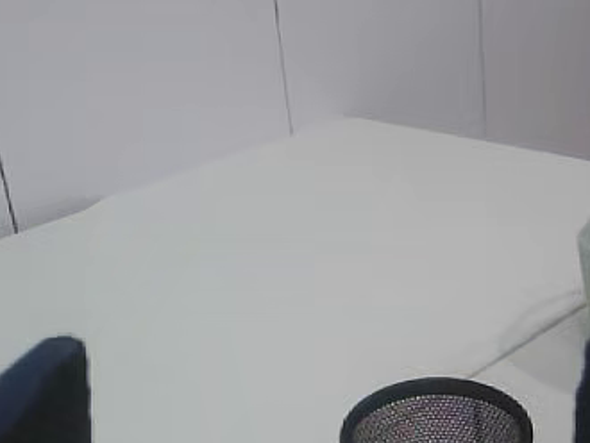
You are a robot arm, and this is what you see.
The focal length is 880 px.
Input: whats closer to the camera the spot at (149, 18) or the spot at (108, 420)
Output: The spot at (108, 420).
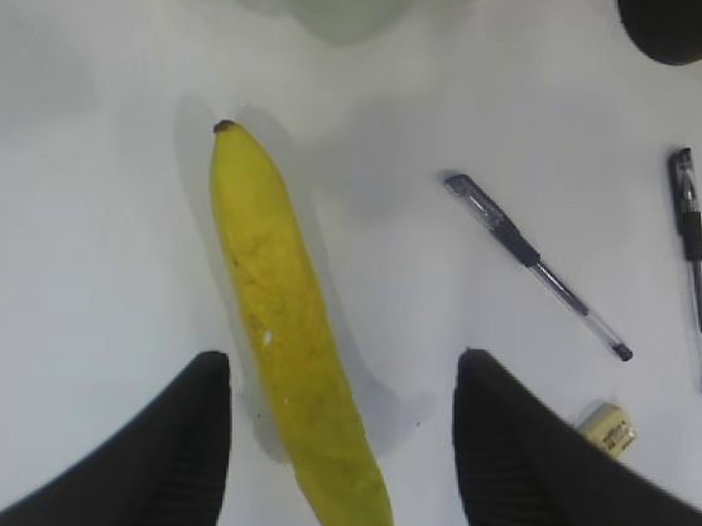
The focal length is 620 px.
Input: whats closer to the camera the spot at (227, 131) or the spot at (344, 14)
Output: The spot at (227, 131).
